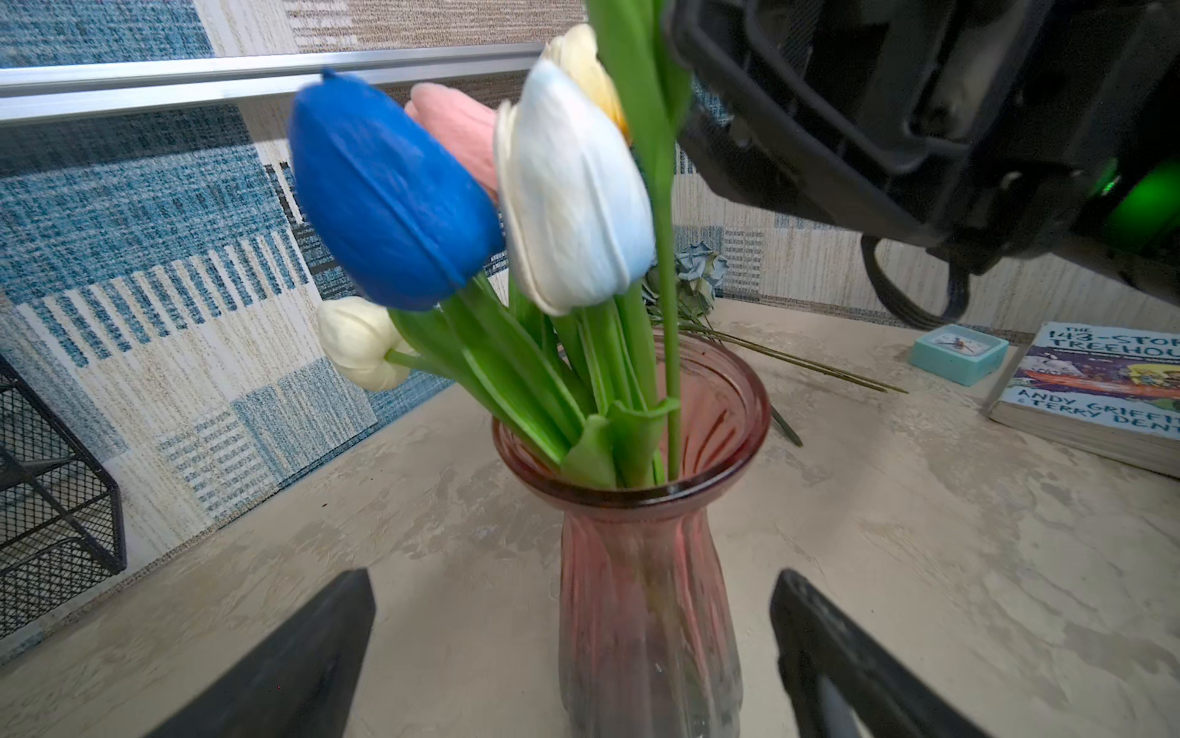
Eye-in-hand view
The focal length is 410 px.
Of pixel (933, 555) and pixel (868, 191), pixel (868, 191) is higher.
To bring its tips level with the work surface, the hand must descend 215 mm.
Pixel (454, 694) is 0 mm above the work surface.
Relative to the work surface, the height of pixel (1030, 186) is 272 mm.
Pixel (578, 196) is 291 mm above the work surface.
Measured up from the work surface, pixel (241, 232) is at 254 mm.
